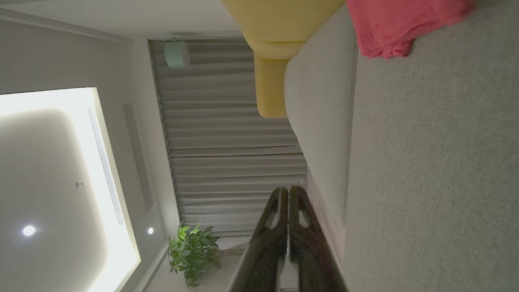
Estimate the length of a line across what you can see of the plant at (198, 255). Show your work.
True span ≈ 57.5 cm
Edges: (170, 259), (215, 253)
Span in the image = sqrt((215 - 170)^2 + (259 - 253)^2) = 45 px
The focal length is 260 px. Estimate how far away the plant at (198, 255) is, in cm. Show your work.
Distance from the camera = focal length * true span / span in the image = 260 * 57.5 / 45 = 332.2 cm
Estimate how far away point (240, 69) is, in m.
3.464
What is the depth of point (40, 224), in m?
2.221
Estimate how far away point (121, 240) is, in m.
3.301
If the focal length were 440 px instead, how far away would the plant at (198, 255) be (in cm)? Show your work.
Distance from the camera = focal length * true span / span in the image = 440 * 57.5 / 45 = 562.2 cm
